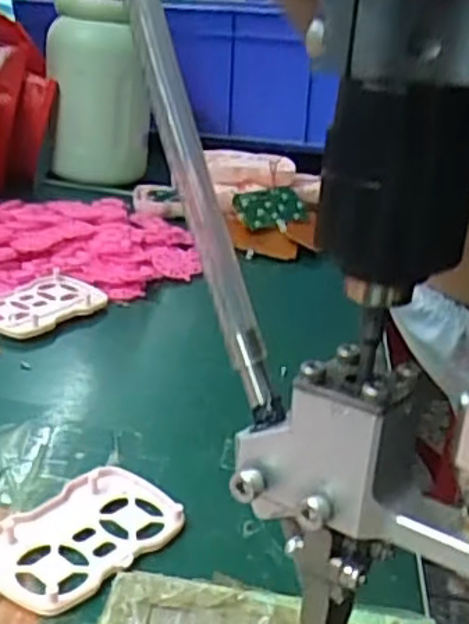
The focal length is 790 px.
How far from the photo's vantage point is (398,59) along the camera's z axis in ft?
0.39

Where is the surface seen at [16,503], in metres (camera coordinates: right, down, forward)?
(-0.100, 0.088, 0.352)

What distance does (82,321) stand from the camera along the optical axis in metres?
0.52

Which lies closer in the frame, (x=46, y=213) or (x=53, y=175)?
(x=46, y=213)

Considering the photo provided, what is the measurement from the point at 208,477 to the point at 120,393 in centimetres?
8.4

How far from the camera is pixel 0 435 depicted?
39.5 cm

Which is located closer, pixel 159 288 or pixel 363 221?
pixel 363 221

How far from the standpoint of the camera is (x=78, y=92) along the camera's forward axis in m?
0.75

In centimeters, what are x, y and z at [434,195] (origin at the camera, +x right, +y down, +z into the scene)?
(3.4, -2.0, 13.6)

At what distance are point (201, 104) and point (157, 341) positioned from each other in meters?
0.49

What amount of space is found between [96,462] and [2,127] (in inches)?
16.68

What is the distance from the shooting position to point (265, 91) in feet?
3.10

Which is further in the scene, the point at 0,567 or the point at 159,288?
the point at 159,288

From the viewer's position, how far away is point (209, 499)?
0.37 meters

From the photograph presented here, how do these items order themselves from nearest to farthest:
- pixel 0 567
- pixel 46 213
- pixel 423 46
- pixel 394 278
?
pixel 423 46 → pixel 394 278 → pixel 0 567 → pixel 46 213

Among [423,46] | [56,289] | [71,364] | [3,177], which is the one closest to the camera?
[423,46]

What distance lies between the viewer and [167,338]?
1.696 ft

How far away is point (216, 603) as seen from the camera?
27.8 centimetres

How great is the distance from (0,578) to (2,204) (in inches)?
16.23

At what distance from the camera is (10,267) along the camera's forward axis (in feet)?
1.87

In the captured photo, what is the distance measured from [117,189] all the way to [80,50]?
5.04 inches

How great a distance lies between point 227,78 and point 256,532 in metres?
0.67

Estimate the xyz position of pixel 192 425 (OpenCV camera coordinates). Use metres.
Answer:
(-0.023, 0.063, 0.432)
